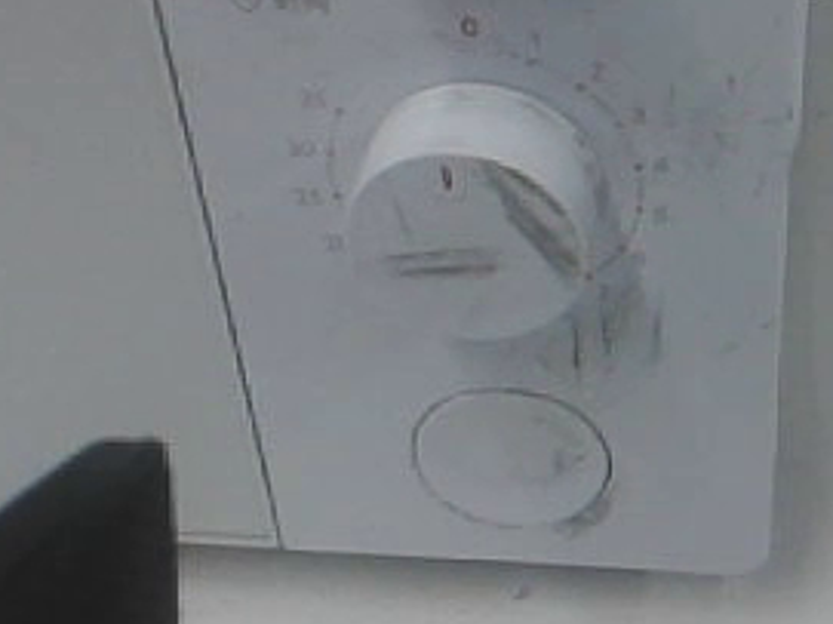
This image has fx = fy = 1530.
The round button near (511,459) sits 27.3 cm from the camera.
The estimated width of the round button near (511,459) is 3.5 cm.
